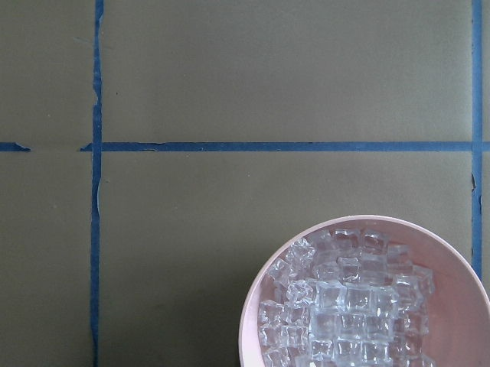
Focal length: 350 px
For the pink bowl located at column 456, row 342 to get to the ice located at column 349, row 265, it must be dragged across the image to the left.
The way the ice must go, vertically in the frame, to land at the pink bowl located at column 456, row 342 is down.
